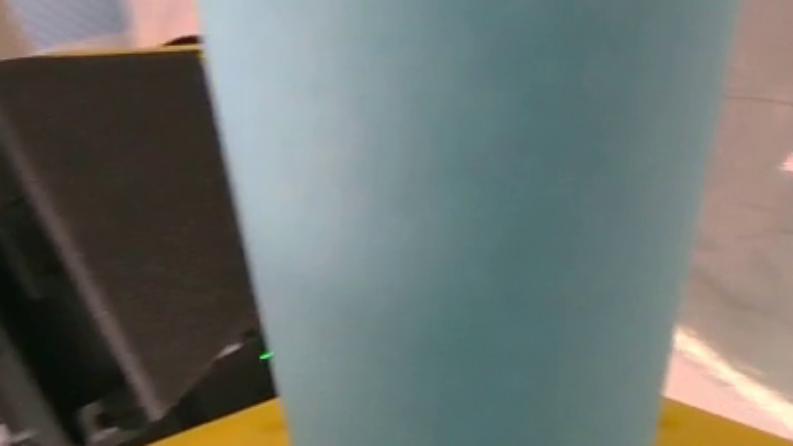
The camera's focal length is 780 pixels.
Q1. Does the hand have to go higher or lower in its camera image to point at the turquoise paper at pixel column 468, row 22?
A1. up

